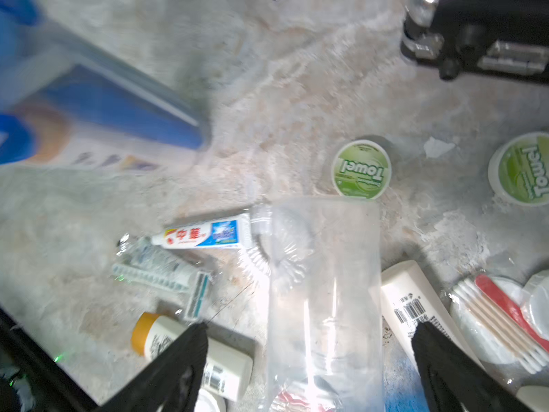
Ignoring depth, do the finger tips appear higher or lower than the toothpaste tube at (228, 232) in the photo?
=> The finger tips are lower in the photo.
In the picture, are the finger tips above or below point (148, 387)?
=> The finger tips appear above point (148, 387) in the picture.
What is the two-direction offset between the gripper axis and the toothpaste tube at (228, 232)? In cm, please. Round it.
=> Shift 7 cm left and 3 cm down.
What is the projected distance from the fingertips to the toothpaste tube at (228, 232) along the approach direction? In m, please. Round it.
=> The toothpaste tube at (228, 232) is 0.11 m ahead.
